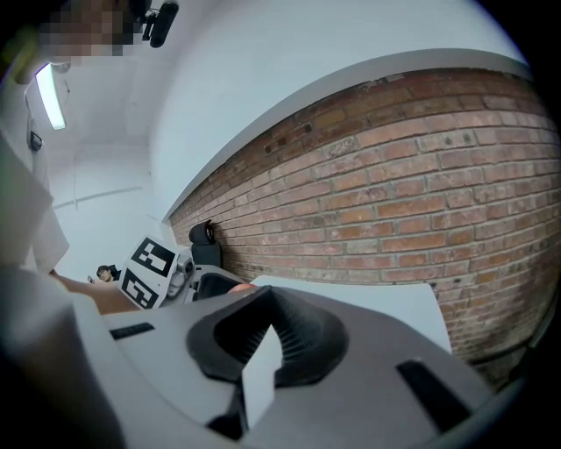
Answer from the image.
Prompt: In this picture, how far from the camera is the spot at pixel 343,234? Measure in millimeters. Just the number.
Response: 444

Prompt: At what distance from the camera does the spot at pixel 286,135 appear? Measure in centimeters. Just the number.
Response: 46.5

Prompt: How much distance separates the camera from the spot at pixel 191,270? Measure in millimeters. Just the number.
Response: 191

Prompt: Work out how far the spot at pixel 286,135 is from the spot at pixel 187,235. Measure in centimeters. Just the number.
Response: 157.7

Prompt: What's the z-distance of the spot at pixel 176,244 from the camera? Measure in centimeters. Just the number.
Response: 197.7

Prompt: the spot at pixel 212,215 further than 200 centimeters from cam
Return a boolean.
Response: False

